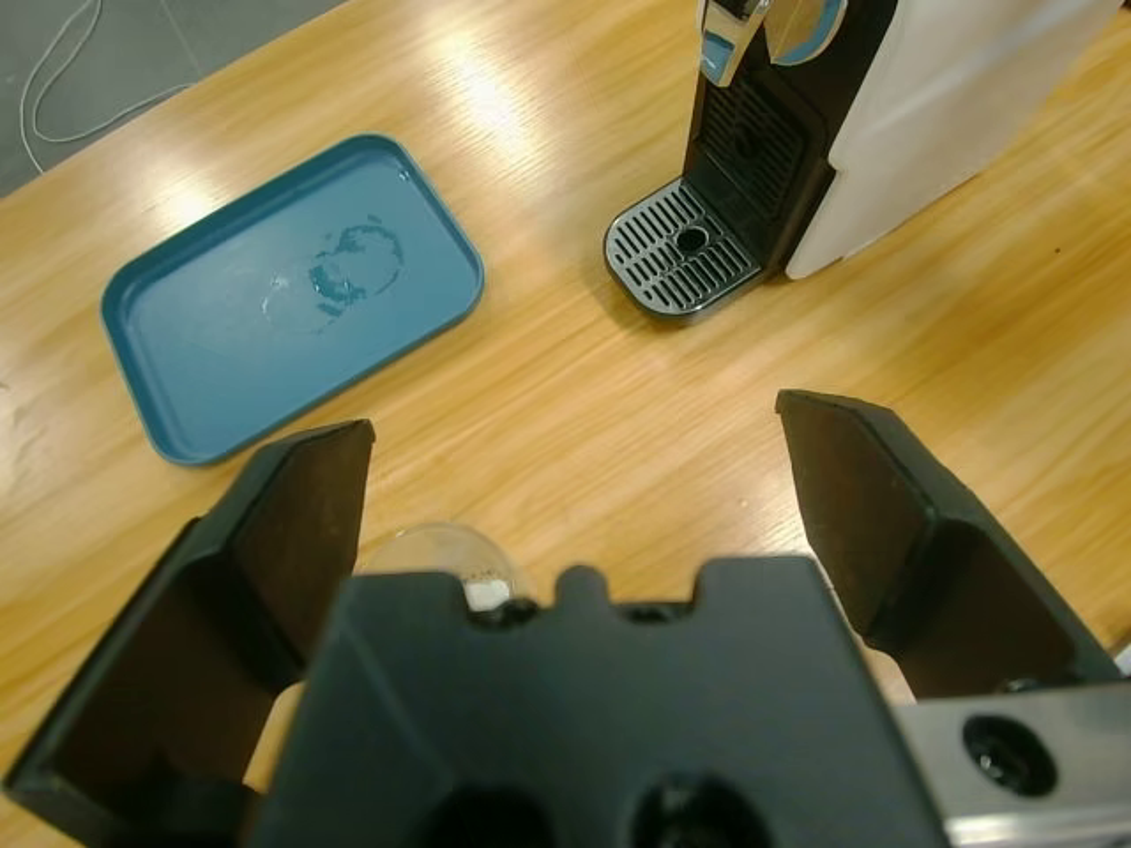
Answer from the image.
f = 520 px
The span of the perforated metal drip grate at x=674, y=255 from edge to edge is 7.3 centimeters.
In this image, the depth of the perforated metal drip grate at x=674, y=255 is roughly 32.5 centimeters.
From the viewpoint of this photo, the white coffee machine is 21.0 centimeters away.
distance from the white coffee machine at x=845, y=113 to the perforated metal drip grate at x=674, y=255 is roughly 12.6 centimeters
